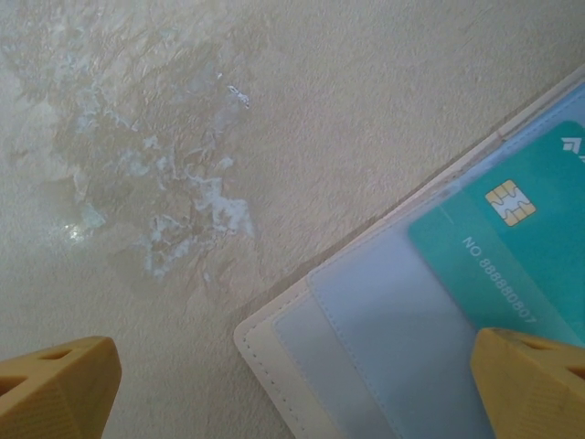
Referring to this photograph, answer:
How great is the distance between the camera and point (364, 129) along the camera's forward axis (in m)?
0.119

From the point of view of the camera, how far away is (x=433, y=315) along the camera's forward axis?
0.333 ft

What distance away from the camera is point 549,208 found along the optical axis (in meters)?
0.097

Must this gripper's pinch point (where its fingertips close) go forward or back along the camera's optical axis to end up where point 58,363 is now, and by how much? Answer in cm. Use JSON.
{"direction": "back", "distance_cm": 1.8}

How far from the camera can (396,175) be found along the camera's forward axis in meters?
0.114

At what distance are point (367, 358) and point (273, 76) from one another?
100mm

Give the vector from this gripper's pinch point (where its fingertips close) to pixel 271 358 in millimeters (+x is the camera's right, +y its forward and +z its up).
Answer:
(-6, 17, -10)

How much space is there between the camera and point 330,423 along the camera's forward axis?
0.104 meters

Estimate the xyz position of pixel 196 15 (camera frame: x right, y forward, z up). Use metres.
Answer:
(-0.036, 0.140, 0.080)

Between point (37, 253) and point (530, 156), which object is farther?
point (37, 253)

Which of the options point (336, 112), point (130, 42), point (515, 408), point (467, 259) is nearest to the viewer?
point (515, 408)

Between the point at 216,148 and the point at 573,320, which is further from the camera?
the point at 216,148

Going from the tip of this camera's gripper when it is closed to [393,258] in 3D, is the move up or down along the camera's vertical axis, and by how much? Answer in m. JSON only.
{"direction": "up", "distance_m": 0.022}

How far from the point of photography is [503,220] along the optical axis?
100 millimetres

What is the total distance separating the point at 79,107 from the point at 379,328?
0.141 meters

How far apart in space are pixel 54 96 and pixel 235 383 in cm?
13.5

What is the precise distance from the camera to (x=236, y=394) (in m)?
0.111

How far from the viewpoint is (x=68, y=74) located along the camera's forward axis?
14.7 centimetres

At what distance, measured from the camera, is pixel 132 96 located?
0.455 feet

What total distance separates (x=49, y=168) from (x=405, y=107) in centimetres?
13.6

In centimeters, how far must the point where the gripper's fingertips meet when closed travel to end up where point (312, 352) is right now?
1.7

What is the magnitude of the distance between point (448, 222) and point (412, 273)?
0.060ft

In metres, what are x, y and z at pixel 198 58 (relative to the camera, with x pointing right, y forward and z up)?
(-0.035, 0.136, 0.061)

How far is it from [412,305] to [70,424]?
90mm

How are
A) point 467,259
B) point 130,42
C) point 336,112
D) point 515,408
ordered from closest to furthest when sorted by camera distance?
point 515,408, point 467,259, point 336,112, point 130,42

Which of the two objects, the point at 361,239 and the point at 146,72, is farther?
the point at 146,72

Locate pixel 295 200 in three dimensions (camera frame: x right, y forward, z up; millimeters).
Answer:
(2, 119, 5)
